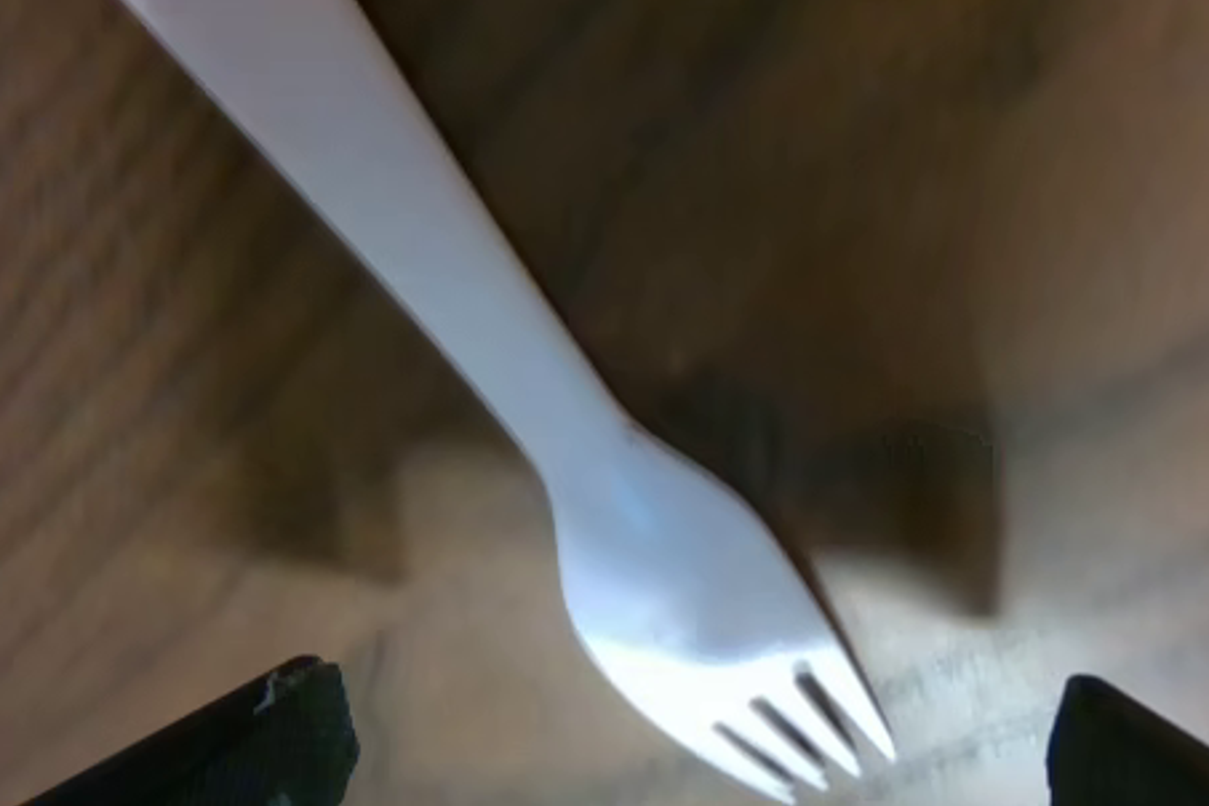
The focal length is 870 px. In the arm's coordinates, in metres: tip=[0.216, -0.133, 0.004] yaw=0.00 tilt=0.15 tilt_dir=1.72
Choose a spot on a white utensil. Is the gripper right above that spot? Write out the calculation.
White utensil: pixel (705, 631)
Spot straight below the gripper: (690, 664)
Error right in the picture: about 0.002 m
Error up in the picture: about 0.005 m
Picture right, in the arm's axes = (cos(yaw), sin(yaw)) = (cos(0.00), sin(0.00)) = (1.000, 0.000)
Picture up, in the arm's axes = (-sin(yaw), cos(yaw)) = (0.000, 1.000)
Move = error right * picture right + error up * picture up = 0.002 * (1.000, 0.000) + 0.005 * (0.000, 1.000) = (0.002, 0.005) m
New position = tip + move = (0.216, -0.133) + (0.002, 0.005) = (0.218, -0.128) m
Length of the move = sqrt(0.002^2 + 0.005^2) = 0.005 m
Lined up (within 0.02 m)? 0.005 < 0.02, so yes
